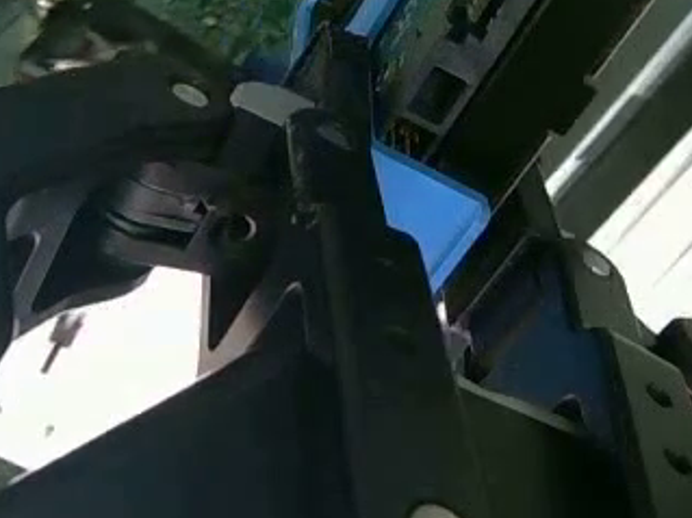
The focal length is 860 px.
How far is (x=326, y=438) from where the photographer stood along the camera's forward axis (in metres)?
0.074

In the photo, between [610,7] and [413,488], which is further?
[610,7]

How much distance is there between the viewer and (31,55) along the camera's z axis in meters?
0.328

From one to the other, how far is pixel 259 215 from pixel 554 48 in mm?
49

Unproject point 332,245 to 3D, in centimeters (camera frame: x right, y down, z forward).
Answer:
(-0.1, -0.1, 8.9)

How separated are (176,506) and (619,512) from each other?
0.135 feet

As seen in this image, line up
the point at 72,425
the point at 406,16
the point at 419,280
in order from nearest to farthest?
1. the point at 419,280
2. the point at 406,16
3. the point at 72,425

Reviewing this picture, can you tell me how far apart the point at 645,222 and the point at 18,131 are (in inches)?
19.28

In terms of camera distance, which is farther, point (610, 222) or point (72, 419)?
point (72, 419)

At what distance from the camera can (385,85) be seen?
139 mm

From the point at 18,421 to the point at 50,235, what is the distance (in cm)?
62.1

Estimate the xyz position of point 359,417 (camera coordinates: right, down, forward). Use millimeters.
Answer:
(1, 13, 71)

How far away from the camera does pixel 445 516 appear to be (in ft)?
0.220

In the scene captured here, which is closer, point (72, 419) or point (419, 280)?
point (419, 280)

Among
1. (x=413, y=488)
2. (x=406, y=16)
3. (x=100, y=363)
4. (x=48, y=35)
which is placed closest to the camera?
(x=413, y=488)

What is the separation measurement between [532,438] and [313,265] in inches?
1.11

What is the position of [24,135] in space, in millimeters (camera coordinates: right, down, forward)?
(-33, -13, 88)

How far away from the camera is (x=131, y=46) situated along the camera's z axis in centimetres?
38.0

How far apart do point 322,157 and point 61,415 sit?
1.981 ft

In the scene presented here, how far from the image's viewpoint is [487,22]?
4.82 inches

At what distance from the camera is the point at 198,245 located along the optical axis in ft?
0.359

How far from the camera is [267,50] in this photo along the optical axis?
460mm

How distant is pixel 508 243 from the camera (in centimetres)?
13.0
